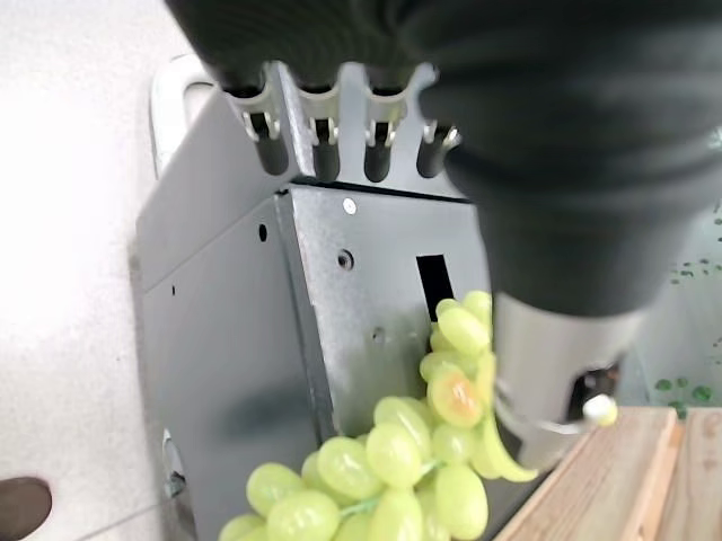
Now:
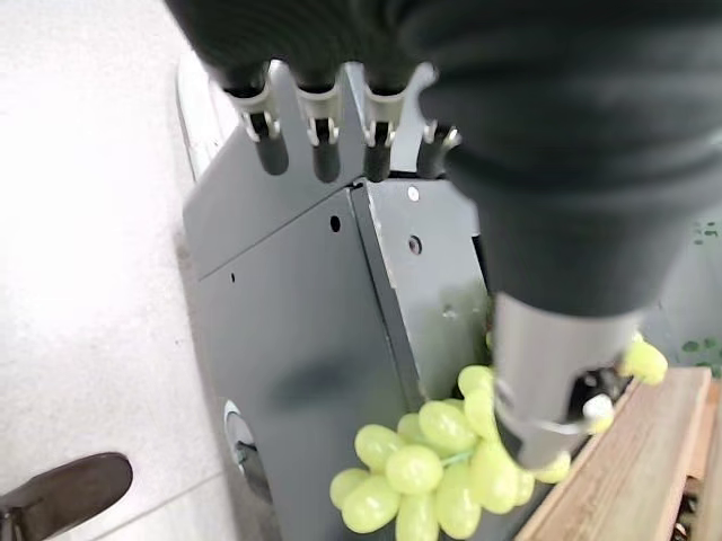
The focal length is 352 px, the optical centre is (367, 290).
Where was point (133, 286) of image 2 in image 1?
[77, 296]
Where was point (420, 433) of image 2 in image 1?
[318, 476]
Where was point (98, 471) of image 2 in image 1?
[13, 498]
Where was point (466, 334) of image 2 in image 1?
[399, 360]
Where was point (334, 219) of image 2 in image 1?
[262, 227]
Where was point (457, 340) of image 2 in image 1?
[387, 368]
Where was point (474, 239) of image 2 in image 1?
[418, 259]
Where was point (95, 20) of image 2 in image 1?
[71, 27]
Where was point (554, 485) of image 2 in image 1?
[496, 536]
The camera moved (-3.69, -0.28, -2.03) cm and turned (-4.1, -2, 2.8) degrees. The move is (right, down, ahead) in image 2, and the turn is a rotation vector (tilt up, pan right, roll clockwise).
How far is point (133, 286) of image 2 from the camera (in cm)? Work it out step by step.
In image 1: (77, 296)
Lens distortion: small
Without the rotation = (77, 296) rotated by (4.1, 2, -2.8) degrees = (97, 284)
Disparity in x = 97 − 133 = -36 px
Pixels from centre = 97 − 367 = -270 px
Depth = (focal length × move right − pixels from centre × move ahead) ÷ disparity = (352 × (-3.69) − (-270) × (-2.03)) ÷ (-36) = (-1298.88 − 548.1) ÷ (-36) = -1846.98 ÷ (-36) = 51.3 cm
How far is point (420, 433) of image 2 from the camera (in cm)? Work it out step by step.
In image 1: (318, 476)
Lens distortion: small
Without the rotation = (318, 476) rotated by (4.1, 2, -2.8) degrees = (340, 446)
Disparity in x = 340 − 420 = -80 px
Pixels from centre = 340 − 367 = -27 px
Depth = (focal length × move right − pixels from centre × move ahead) ÷ disparity = (352 × (-3.69) − (-27) × (-2.03)) ÷ (-80) = (-1298.88 − 54.81) ÷ (-80) = -1353.69 ÷ (-80) = 16.9 cm
